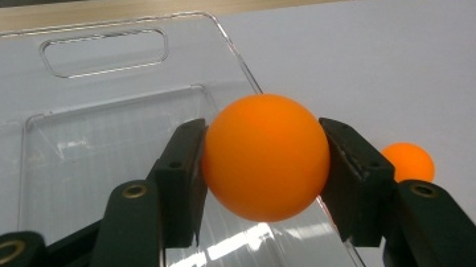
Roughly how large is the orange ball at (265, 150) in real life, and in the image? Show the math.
True size: about 3.4 cm
Opposite edges: (265, 94), (265, 221)
Apparent size = 221 - 94 = 127 px
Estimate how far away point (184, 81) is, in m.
0.278
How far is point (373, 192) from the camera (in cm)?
6.4
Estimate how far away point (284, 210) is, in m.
0.073
